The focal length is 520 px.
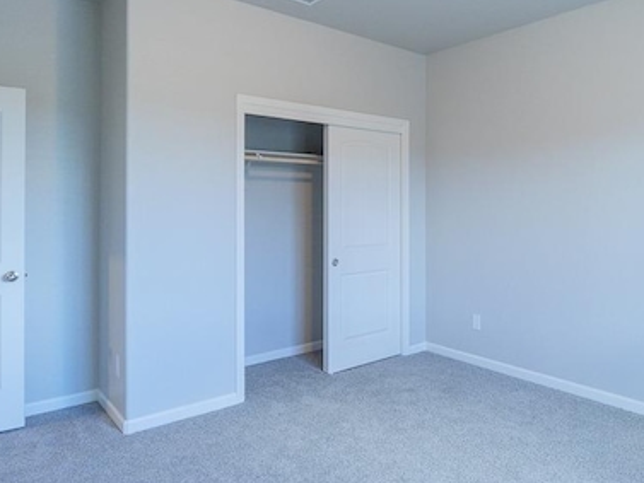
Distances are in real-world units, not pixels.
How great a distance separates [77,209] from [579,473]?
11.5 ft

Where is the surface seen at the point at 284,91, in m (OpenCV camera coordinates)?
(-0.26, -1.12, 3.91)

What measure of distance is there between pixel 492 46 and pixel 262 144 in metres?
2.17

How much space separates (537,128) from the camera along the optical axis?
373cm

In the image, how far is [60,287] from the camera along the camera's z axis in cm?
388

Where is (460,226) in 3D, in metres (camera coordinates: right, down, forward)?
(1.22, -0.14, 4.46)

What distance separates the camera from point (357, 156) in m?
4.39

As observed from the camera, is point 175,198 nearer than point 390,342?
Yes

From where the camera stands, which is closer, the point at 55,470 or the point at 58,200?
the point at 55,470

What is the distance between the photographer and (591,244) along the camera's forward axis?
340 cm

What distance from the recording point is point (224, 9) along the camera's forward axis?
11.9ft

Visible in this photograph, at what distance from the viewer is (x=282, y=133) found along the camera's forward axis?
487 centimetres

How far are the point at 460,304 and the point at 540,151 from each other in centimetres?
153

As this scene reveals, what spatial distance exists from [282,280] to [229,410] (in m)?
1.44

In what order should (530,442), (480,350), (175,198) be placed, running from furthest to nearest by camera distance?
(480,350) > (175,198) > (530,442)

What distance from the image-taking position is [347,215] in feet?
14.3

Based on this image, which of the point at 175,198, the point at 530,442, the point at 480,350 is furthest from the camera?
the point at 480,350

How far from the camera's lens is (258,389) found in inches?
160

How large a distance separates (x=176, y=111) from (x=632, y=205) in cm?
301

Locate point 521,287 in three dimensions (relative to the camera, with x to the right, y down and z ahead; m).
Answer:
(1.57, 0.36, 3.94)

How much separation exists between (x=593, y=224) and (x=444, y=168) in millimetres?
1535

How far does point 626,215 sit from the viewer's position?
3.18 m

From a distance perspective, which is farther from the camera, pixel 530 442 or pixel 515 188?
pixel 515 188
